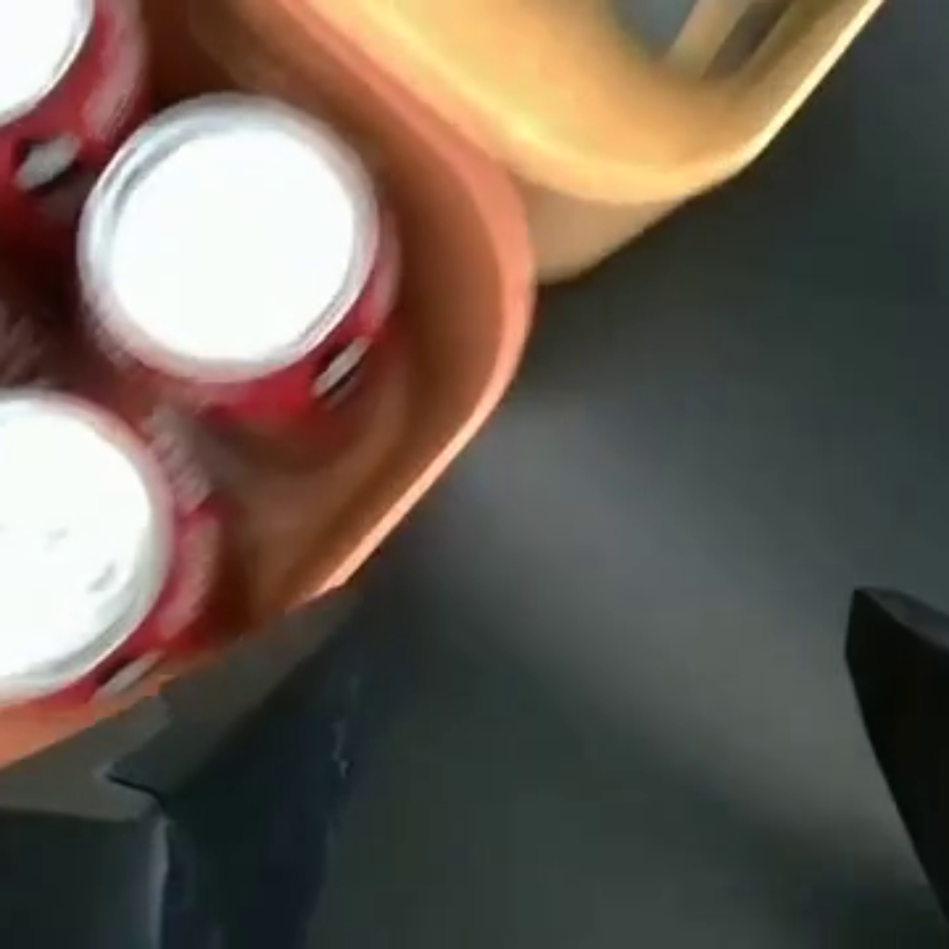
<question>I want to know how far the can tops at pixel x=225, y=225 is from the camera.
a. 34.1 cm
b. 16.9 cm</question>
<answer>b</answer>
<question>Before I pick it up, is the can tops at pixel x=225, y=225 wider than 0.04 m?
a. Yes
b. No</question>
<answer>a</answer>
